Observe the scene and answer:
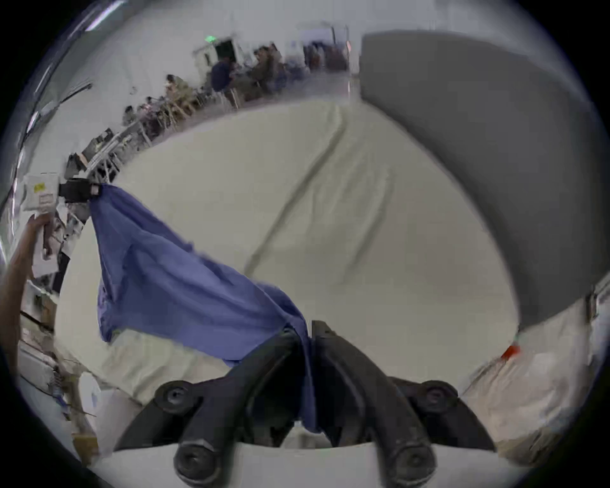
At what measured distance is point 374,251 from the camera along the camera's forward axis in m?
0.350

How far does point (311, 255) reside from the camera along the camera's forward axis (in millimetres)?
356

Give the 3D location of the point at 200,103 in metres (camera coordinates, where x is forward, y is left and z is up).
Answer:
(3.497, 2.949, 3.990)

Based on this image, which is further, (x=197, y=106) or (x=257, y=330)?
(x=197, y=106)

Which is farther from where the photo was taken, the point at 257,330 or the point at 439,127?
the point at 439,127

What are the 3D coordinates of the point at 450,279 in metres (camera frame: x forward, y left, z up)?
(0.294, -0.304, -0.073)

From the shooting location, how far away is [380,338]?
26.6cm

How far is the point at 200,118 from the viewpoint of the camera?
3.173m

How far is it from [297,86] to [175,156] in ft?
15.525

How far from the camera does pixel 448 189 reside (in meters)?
0.418

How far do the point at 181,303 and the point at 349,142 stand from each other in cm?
67.0

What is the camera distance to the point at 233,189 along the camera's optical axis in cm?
49.2

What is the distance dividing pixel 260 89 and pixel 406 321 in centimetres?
468.5

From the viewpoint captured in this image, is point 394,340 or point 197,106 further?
point 197,106

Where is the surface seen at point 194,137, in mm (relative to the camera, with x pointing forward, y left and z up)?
(886, 711, 687)

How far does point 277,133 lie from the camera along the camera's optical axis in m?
0.676

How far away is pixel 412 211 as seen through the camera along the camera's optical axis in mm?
390

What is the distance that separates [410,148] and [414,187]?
0.814 ft

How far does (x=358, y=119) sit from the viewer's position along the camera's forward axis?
0.699 m

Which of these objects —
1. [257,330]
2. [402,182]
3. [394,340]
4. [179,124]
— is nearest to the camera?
[257,330]

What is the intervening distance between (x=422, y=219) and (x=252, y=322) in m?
0.421

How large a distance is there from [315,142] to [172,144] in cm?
108.9

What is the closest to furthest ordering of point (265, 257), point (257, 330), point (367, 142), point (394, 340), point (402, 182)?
point (257, 330) → point (394, 340) → point (265, 257) → point (402, 182) → point (367, 142)
